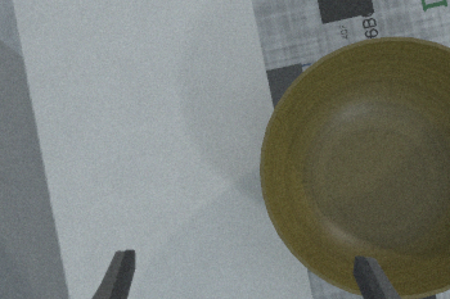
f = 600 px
Measured from the fingertips, the bowl @ (396, 166) is 14.5 inches away.
The forward offset of the spot at (442, 93) from the gripper's fingertips along the approach axis is 12.9 inches.
Laterally, the spot at (442, 93) lies away from the gripper tips by 6.3 inches right.
